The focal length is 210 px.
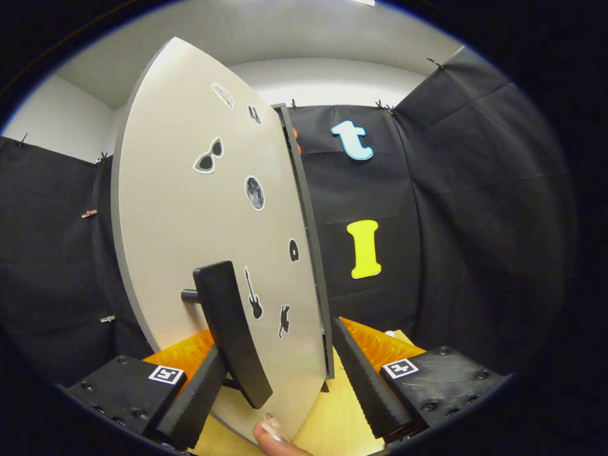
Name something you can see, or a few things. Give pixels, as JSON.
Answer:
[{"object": "cat", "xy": [284, 320]}, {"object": "door", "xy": [174, 221]}, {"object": "moon", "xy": [254, 192]}, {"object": "guitar", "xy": [253, 297]}, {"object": "yellow table", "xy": [330, 420]}, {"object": "handle", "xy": [232, 329]}]

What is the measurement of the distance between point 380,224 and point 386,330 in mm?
678

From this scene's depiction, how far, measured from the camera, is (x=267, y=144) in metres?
0.317

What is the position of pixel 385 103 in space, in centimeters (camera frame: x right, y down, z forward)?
(55.1, -91.6, 103.1)

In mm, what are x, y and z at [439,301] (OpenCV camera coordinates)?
(714, 413, 838)

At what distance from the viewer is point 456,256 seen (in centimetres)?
75.5

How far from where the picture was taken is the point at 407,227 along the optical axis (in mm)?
983

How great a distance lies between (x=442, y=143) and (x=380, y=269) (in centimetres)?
76.6

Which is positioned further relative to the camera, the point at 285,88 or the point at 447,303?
the point at 285,88

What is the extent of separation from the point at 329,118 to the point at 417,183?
0.613 meters

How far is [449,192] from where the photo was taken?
75.6cm

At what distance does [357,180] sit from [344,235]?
0.311 metres

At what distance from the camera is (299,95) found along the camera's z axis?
0.995m

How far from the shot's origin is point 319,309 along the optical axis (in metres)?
0.411

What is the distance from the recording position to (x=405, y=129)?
3.098 feet

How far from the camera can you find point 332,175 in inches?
38.01

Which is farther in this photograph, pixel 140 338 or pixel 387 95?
pixel 387 95
